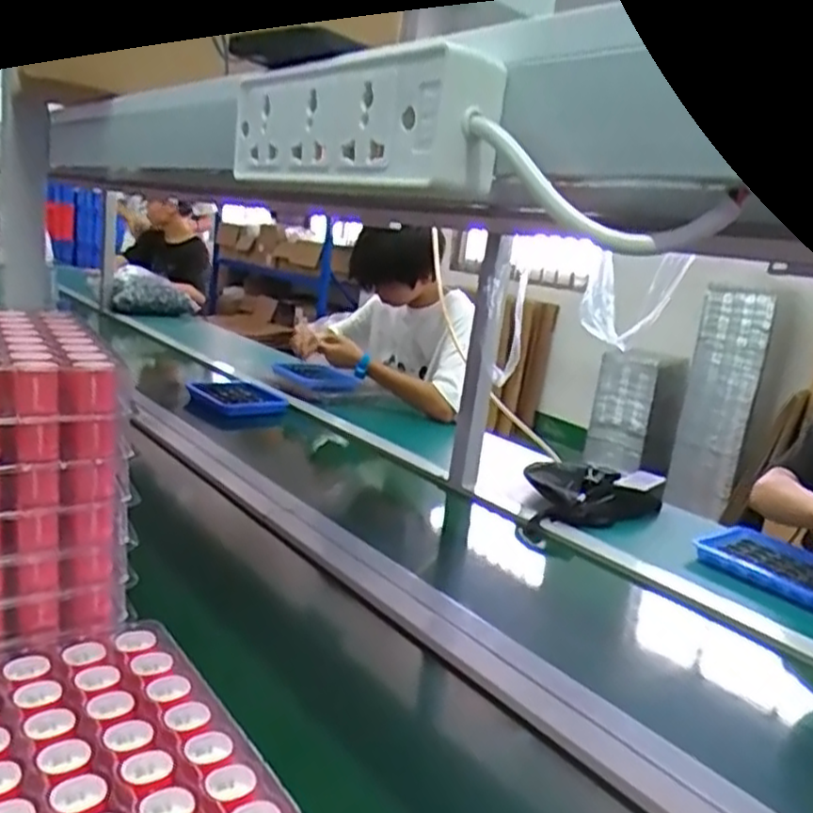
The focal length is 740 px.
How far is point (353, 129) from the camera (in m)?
0.310
